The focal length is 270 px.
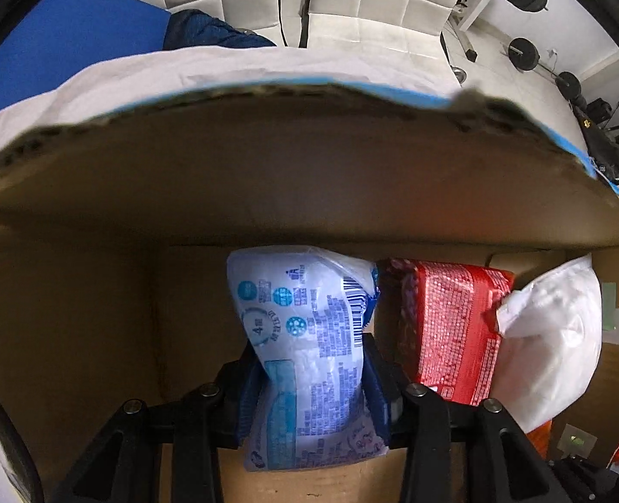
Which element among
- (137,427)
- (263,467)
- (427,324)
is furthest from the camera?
(427,324)

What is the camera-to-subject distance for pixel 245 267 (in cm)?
9.7

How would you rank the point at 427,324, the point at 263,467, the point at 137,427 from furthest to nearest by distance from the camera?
the point at 427,324 → the point at 263,467 → the point at 137,427

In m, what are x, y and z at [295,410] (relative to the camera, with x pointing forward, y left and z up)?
(0.081, 0.005, -0.055)

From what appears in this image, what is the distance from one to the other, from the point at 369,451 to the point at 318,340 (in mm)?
53

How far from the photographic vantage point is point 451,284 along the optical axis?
0.122 metres

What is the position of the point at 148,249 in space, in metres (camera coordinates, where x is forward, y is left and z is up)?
(0.131, 0.092, 0.003)

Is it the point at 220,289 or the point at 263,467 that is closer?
the point at 263,467

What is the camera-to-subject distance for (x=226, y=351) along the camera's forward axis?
0.447ft

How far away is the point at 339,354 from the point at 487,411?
5.6cm

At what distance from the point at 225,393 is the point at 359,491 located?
164 millimetres

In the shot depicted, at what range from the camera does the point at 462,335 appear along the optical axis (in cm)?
12.0

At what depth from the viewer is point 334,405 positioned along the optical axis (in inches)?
3.27

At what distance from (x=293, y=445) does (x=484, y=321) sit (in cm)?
11.7

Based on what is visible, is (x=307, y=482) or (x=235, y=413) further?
(x=307, y=482)

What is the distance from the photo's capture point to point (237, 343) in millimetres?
138

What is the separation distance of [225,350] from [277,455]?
7.2cm

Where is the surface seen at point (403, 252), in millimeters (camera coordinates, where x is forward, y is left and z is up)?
(147, -55, 0)

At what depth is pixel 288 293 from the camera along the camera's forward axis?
9.3cm

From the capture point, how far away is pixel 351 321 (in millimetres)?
95

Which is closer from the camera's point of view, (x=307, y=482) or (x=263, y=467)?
(x=263, y=467)

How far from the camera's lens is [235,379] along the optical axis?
0.080 metres

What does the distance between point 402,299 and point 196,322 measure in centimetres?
11.5
